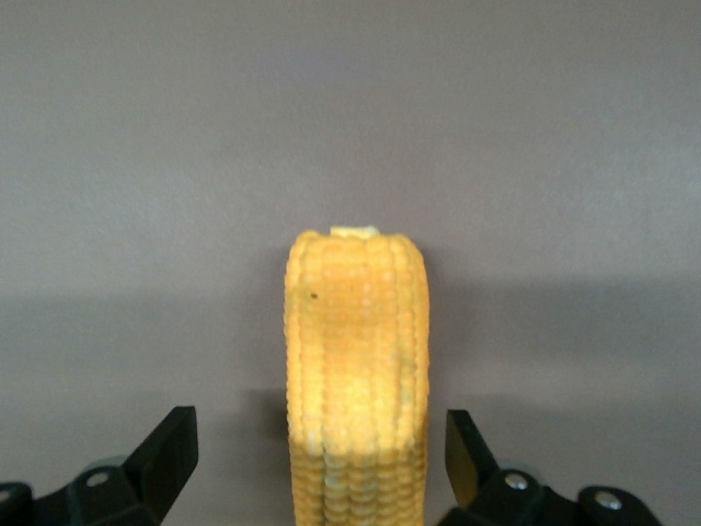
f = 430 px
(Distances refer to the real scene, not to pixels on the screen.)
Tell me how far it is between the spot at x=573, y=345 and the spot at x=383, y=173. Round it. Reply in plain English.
The spot at x=573, y=345 and the spot at x=383, y=173 sit about 10 cm from each other.
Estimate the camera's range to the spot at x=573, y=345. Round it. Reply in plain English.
Looking through the camera, the spot at x=573, y=345 is about 17 cm away.
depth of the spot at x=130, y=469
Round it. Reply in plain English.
The depth of the spot at x=130, y=469 is 11 cm.
